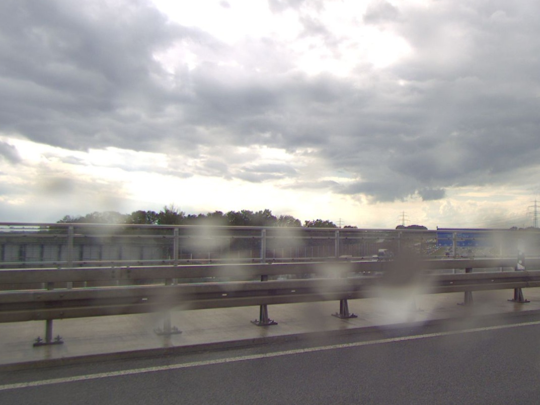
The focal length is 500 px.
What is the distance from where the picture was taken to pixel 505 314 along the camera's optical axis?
775 cm

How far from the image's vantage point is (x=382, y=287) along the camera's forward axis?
24.5 ft

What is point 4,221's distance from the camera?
28.7 ft

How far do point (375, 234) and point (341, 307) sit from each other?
4373 millimetres

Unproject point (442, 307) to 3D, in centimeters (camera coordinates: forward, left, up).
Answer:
(784, -285, -167)

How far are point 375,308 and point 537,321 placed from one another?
8.24ft

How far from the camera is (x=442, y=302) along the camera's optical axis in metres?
8.41

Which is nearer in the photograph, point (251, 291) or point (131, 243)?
point (251, 291)

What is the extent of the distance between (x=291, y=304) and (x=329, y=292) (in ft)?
4.09

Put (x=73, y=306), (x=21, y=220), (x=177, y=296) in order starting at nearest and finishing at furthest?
(x=73, y=306)
(x=177, y=296)
(x=21, y=220)

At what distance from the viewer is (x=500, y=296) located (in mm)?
9063

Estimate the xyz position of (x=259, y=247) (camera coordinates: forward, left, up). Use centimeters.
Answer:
(1049, 19, -91)

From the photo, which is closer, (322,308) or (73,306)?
(73,306)

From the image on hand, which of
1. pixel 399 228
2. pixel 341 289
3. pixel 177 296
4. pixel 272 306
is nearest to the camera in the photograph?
pixel 177 296

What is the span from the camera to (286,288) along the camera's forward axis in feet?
22.7

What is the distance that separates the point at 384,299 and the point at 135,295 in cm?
442

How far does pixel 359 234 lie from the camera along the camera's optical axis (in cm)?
1152

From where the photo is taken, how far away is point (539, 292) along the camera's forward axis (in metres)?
9.69

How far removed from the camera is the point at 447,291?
31.7ft

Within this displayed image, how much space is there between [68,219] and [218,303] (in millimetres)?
3954

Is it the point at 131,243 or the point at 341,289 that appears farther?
the point at 131,243

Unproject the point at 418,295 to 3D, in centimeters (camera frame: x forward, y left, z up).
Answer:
(925, -289, -173)

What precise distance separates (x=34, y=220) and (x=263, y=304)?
4.42 metres
